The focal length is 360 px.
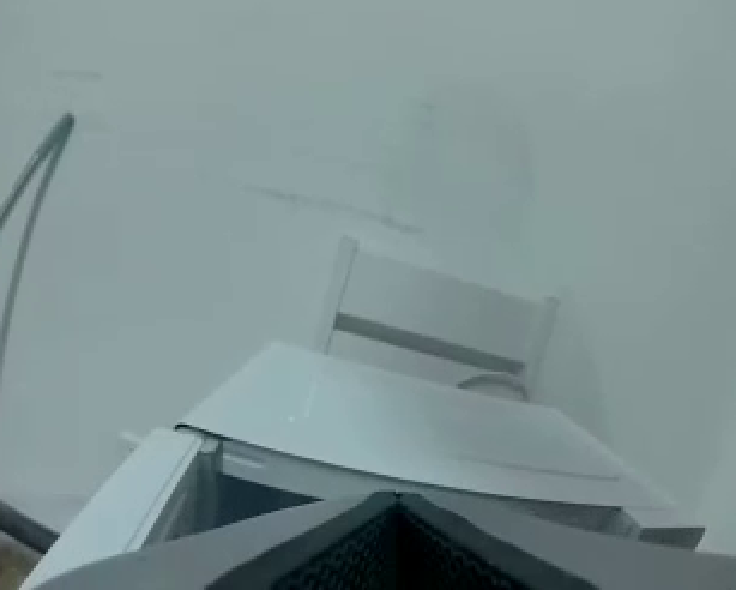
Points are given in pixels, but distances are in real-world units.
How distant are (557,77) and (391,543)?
73.0 cm

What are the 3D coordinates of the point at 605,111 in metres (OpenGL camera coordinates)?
(0.430, 0.345, -0.555)

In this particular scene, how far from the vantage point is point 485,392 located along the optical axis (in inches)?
21.13

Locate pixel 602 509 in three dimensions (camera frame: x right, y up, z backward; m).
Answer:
(0.190, -0.173, -0.231)

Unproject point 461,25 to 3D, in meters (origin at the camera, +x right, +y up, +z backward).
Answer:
(0.156, 0.473, -0.543)

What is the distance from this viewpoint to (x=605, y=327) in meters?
0.569

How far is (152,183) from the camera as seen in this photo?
543mm

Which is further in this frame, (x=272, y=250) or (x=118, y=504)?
(x=272, y=250)

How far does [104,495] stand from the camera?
5.69 inches

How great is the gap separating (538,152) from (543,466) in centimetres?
49.7

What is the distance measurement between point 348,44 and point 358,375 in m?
0.526

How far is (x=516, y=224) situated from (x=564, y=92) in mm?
270

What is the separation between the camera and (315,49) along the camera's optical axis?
0.540 m

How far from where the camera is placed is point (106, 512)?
5.32 inches

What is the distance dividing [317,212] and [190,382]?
34.6 cm

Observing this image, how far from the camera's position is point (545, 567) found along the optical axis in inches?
2.29

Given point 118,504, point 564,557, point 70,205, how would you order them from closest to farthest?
point 564,557, point 118,504, point 70,205

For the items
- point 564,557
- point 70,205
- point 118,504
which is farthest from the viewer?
point 70,205

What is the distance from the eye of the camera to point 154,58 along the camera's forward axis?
1.747ft

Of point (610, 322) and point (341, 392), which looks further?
point (610, 322)

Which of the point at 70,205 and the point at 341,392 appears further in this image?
the point at 70,205

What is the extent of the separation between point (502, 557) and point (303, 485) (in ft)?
0.634

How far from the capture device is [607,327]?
0.569 metres
